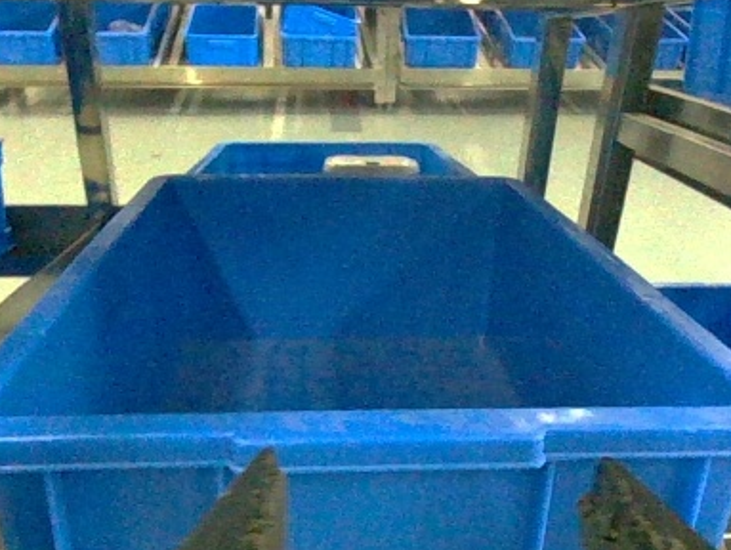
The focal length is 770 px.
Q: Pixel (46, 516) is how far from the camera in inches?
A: 11.8 in
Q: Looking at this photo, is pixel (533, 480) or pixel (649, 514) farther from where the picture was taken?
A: Pixel (533, 480)
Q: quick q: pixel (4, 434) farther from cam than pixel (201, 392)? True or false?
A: False
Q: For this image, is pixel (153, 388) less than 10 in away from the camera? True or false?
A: False
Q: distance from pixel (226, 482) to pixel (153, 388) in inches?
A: 13.0 in
